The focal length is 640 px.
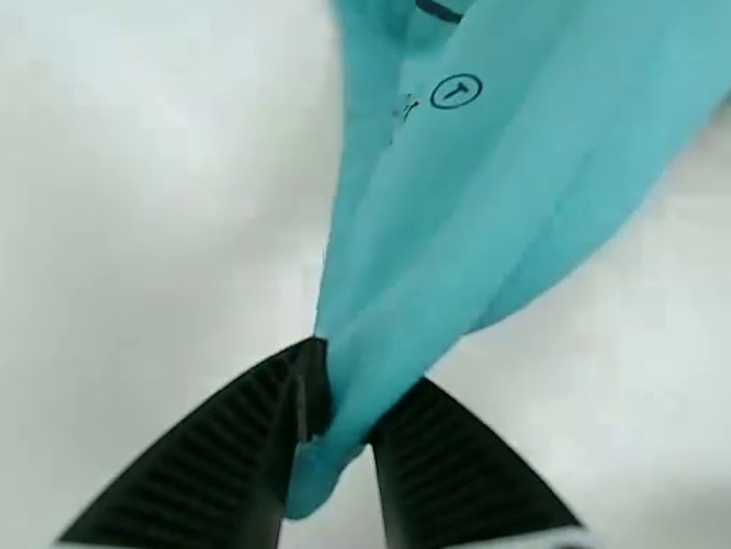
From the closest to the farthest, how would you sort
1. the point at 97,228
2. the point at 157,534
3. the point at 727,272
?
the point at 157,534, the point at 727,272, the point at 97,228

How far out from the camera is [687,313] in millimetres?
233

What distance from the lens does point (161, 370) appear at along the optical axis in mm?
309

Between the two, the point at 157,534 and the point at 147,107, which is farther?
the point at 147,107

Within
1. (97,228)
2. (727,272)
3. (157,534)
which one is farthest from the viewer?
(97,228)

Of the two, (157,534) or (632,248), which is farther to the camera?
(632,248)

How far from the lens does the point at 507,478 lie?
0.303 ft

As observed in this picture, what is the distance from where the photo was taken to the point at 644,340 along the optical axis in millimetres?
240

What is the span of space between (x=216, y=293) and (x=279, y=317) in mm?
31

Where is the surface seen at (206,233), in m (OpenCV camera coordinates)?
(-0.069, -0.018, 0.281)

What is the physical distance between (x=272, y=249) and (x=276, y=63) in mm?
76

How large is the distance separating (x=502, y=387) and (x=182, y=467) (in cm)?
18.8

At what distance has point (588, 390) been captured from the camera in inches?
9.92

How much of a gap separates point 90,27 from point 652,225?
0.24 m

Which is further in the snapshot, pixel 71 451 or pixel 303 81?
pixel 71 451

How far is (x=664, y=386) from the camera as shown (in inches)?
9.57

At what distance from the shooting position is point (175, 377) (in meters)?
0.31

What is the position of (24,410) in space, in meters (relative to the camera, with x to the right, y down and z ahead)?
(-0.180, 0.072, 0.342)

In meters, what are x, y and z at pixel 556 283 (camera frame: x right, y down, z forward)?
(0.072, 0.003, 0.240)

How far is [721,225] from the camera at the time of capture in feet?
0.73

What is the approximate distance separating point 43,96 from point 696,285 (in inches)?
10.90

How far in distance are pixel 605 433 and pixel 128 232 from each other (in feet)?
0.72

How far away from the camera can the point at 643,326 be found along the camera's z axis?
0.24 m
